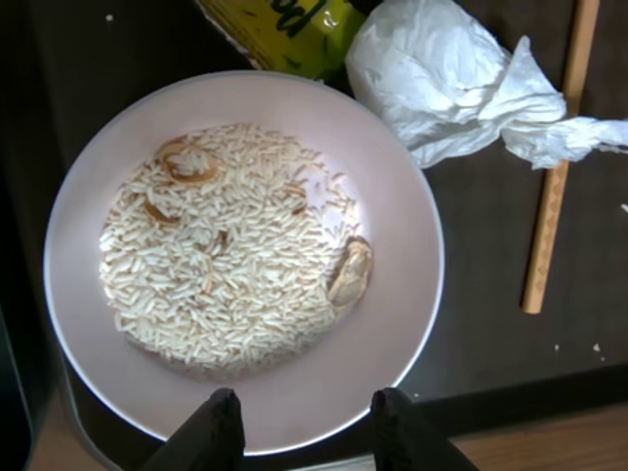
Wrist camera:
<question>To grab the white tissue from the side while staying clear of the rice, approach from its left or right side, camera's view?</question>
<answer>right</answer>
<question>In an upside-down mirrored copy of this picture, flipped only top to bottom, which half holds the rice: right or left?</question>
<answer>left</answer>
<question>If air were blown at the white tissue from the outside inward toward the photo's middle, which way would the white tissue be pushed, left or right?</question>
<answer>left</answer>
